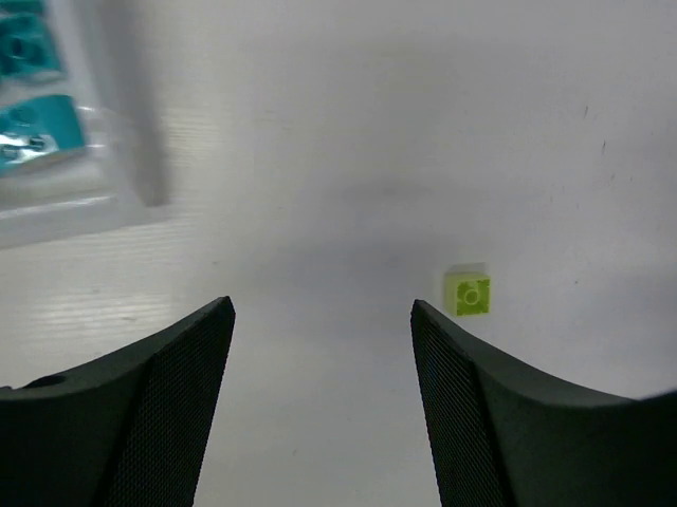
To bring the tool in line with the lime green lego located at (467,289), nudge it right.
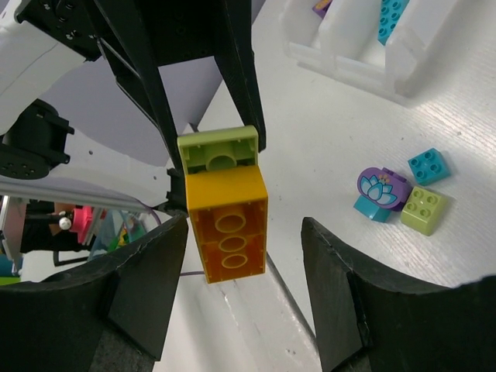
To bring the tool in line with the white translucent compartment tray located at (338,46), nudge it right.
